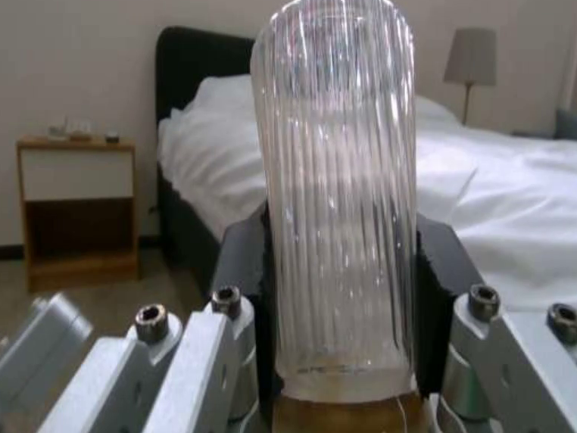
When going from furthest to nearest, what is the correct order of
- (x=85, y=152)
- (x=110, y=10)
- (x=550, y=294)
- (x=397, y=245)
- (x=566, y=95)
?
(x=566, y=95)
(x=110, y=10)
(x=85, y=152)
(x=550, y=294)
(x=397, y=245)

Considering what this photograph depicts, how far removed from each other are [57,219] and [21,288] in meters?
0.234

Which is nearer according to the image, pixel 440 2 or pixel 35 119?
pixel 35 119

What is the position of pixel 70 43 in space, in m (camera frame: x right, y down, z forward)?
(-0.899, -0.536, 1.540)

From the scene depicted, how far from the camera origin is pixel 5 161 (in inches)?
60.05

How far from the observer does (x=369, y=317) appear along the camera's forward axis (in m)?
0.097

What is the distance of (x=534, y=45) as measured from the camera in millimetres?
2589

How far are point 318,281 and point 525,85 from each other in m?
3.132

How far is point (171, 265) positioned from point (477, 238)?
148.0cm

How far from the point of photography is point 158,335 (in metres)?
0.081

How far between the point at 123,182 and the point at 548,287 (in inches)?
56.06

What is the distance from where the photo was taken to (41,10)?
149.0 centimetres

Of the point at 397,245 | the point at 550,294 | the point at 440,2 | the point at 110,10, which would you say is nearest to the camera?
the point at 397,245

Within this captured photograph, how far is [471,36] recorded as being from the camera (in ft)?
6.920

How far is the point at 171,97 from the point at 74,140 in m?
0.452

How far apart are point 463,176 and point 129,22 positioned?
64.79 inches

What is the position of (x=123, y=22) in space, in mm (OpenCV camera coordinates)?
(-704, -625, 1597)

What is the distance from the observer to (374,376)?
96mm

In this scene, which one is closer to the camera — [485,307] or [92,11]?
[485,307]

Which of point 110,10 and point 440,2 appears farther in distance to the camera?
point 440,2

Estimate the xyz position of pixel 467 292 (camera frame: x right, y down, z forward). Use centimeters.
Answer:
(4.1, 1.3, 8.3)

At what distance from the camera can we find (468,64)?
2.126m

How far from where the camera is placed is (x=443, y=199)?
32.1 centimetres
